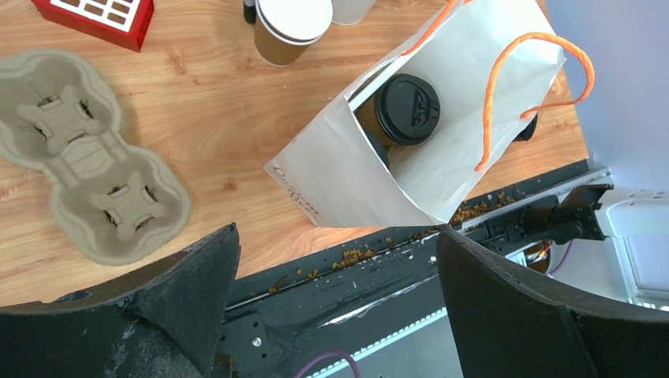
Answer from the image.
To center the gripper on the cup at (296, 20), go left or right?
left
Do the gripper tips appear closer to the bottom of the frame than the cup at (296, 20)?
yes
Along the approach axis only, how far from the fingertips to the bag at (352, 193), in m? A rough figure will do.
0.11 metres
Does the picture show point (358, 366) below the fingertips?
yes
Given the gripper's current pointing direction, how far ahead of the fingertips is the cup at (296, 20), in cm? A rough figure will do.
31 centimetres
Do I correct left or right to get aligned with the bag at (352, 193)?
right
